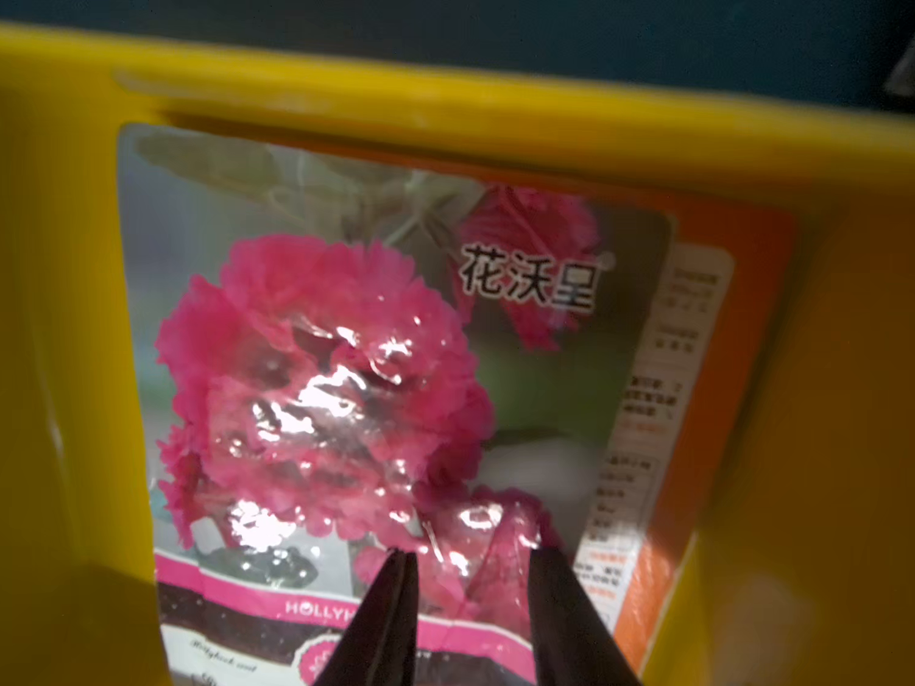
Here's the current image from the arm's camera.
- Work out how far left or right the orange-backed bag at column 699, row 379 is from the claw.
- Probably 4.7 cm to the right.
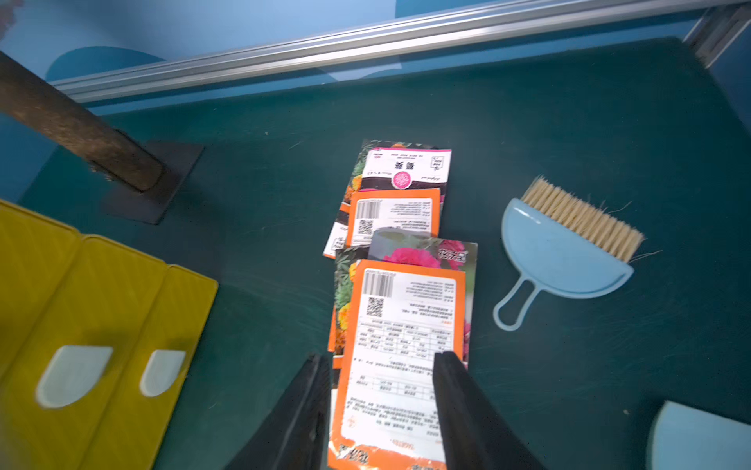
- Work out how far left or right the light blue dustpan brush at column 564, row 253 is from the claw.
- Probably 19.1 cm to the right.
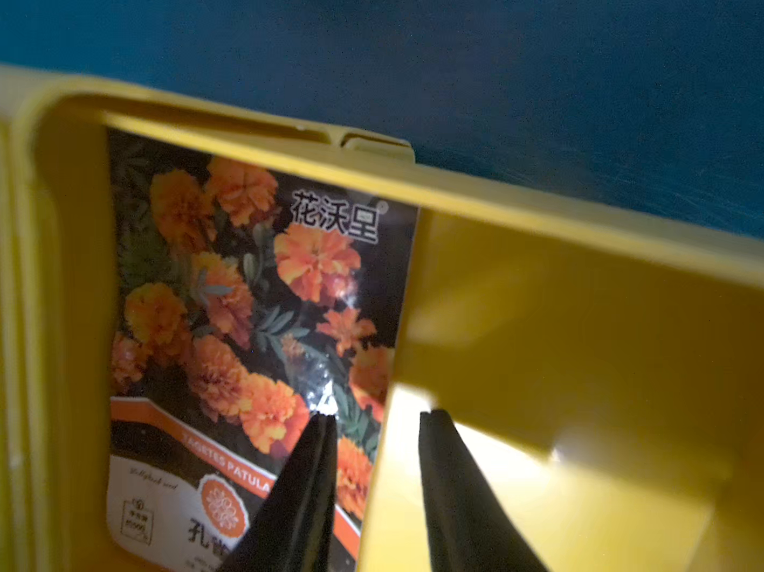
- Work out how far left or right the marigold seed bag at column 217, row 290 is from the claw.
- Probably 5.4 cm to the left.
